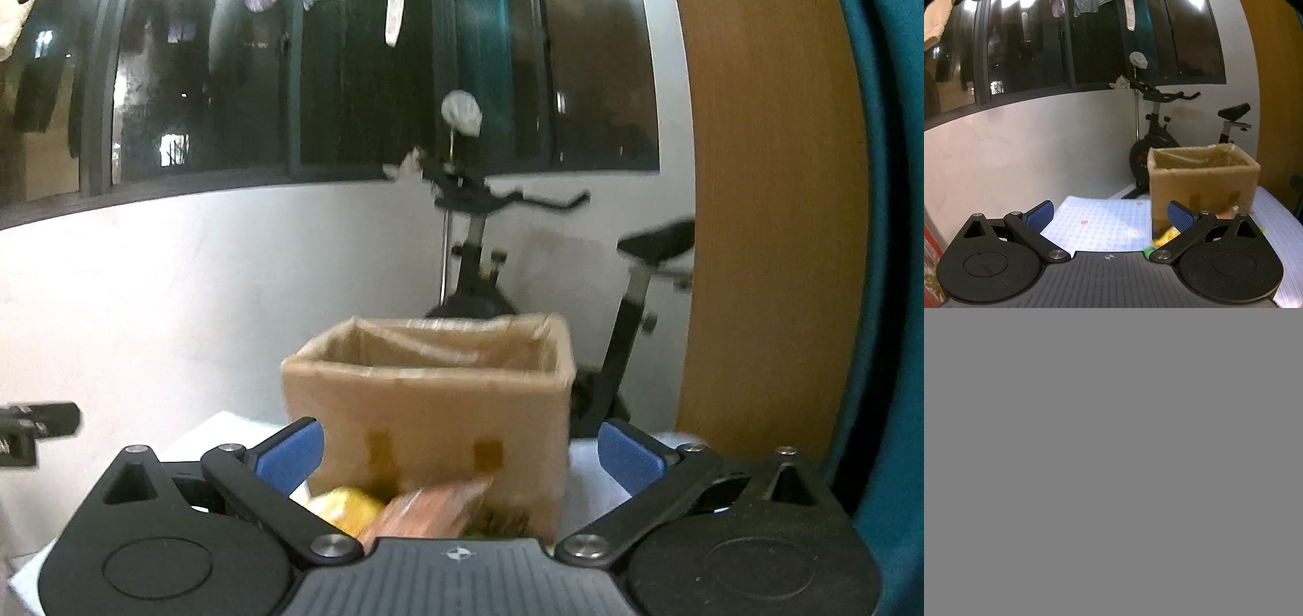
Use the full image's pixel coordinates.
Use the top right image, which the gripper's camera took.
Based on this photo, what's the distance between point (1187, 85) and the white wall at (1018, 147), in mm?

1381

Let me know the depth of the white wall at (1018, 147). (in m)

0.999

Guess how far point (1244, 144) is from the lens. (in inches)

41.9

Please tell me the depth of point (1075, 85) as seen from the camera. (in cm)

134.5

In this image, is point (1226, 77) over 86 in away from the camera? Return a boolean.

false

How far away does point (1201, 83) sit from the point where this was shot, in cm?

127.4

